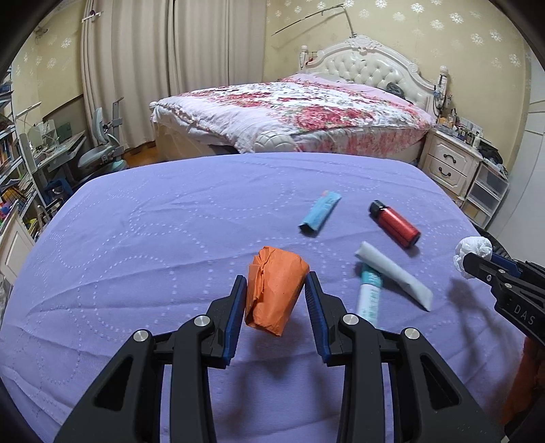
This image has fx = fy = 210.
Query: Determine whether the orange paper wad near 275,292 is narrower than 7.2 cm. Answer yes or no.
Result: Yes
